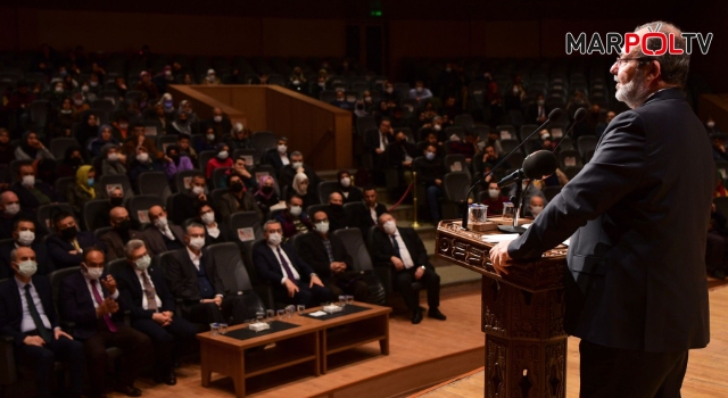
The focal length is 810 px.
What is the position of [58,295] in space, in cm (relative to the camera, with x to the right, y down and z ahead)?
(-191, 60, 505)

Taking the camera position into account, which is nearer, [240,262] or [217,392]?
[217,392]

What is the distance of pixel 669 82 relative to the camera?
5.49 feet

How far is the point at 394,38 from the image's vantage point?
15.3m

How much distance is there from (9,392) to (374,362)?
7.78 feet

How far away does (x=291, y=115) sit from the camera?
10766 millimetres

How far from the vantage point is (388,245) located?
6859 millimetres

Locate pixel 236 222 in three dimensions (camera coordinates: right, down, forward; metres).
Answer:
(-1.06, 0.19, 6.70)

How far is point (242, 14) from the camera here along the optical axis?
46.7 feet

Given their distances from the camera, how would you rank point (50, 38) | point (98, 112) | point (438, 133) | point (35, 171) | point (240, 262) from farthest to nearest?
point (50, 38)
point (438, 133)
point (98, 112)
point (35, 171)
point (240, 262)

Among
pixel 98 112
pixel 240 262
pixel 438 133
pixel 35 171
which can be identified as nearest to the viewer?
pixel 240 262

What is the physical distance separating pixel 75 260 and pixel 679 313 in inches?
185

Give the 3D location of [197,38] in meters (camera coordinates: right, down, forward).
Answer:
(-2.85, -2.75, 13.80)

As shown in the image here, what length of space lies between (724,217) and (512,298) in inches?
274

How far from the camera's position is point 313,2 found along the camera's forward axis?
14703 millimetres

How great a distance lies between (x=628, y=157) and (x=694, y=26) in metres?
14.6

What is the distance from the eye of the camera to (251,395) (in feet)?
16.6

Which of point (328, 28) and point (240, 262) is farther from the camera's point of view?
point (328, 28)

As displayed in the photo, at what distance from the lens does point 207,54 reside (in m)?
13.9

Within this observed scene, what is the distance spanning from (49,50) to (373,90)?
15.0ft

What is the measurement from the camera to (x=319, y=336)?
5.45 meters

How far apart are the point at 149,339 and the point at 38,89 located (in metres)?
5.55

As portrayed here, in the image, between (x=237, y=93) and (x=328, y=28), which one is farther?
(x=328, y=28)
